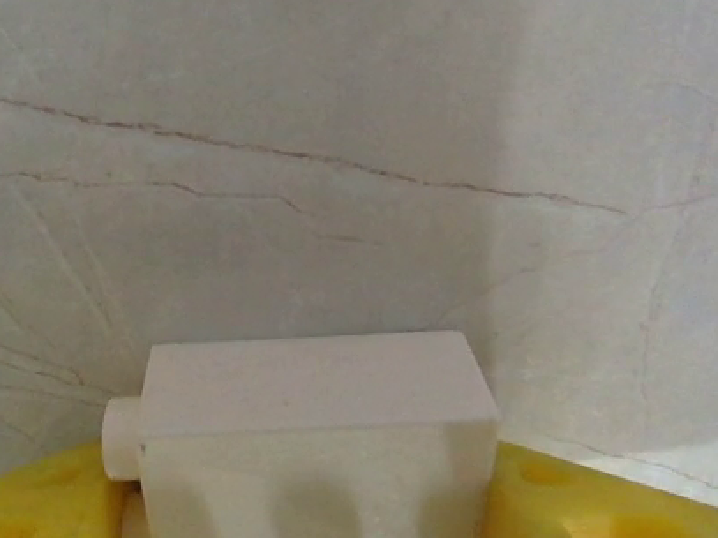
Input: Need depth of the spot at x=74, y=376 from the camera. Reply in plain English.
Output: About 8.3 centimeters from the camera.
Input: Given 2.6 centimeters, is the spot at x=217, y=18 nearer the camera than that? Write 1 for yes and 0 for no.
Output: 0
Input: what depth is the spot at x=406, y=410 at
Reply in plain English.
Output: About 7.7 centimeters.
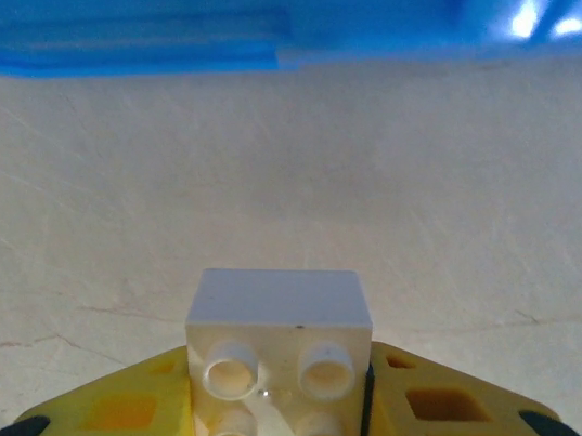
Input: Need depth of the spot at x=458, y=145 from the camera. Reply in plain English.
Output: About 12.7 centimeters from the camera.
Input: Given 30 centimeters, is the spot at x=406, y=235 nearer the camera than that? Write 1 for yes and 0 for no.
Output: 1
Input: what depth is the spot at x=503, y=299 at
Reply in plain English.
Output: About 13.8 centimeters.
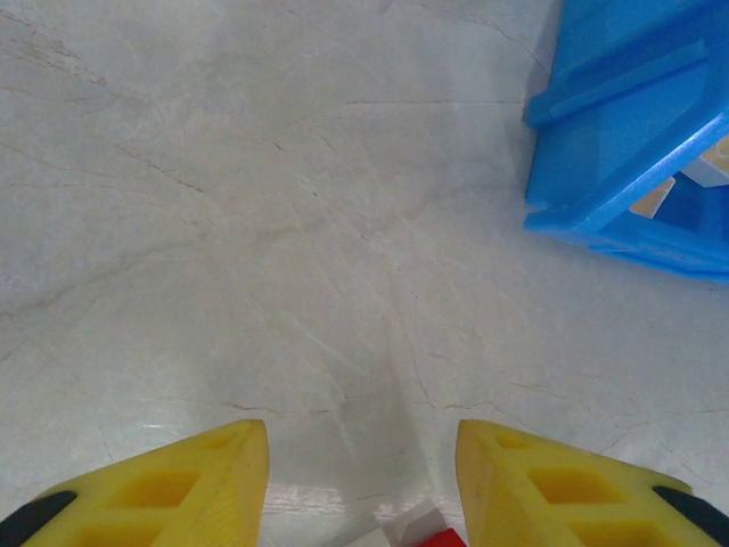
Input: Need depth of the spot at x=369, y=522 from the camera. Reply in plain English.
Output: About 23.1 centimeters from the camera.
Input: Given 8 centimeters, is the spot at x=33, y=276 nearer the camera than that? Write 1 for yes and 0 for no.
Output: 0
Input: what depth is the spot at x=62, y=23 at
Reply in plain English.
Output: About 18.2 centimeters.
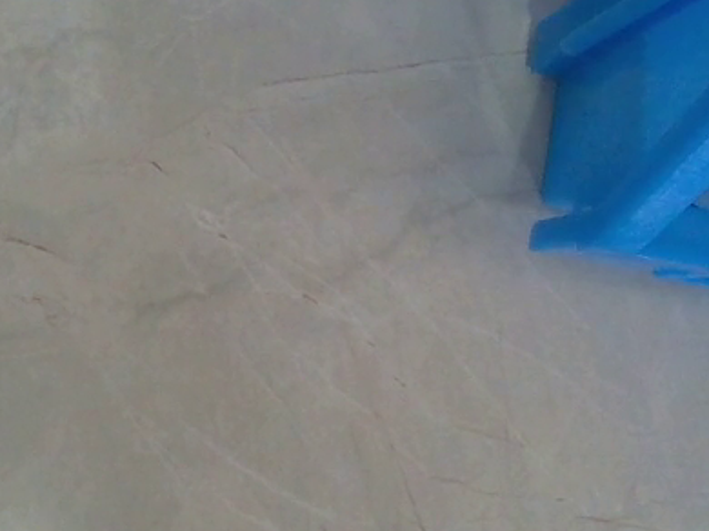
Input: Need depth of the spot at x=169, y=244 from the camera. Reply in plain English.
Output: About 20.8 centimeters from the camera.
Input: Given 40 centimeters, is the spot at x=46, y=31 nearer the camera than that? Write 1 for yes and 0 for no.
Output: 1
Input: what depth is the spot at x=504, y=435 at
Reply in plain English.
Output: About 23.4 centimeters.
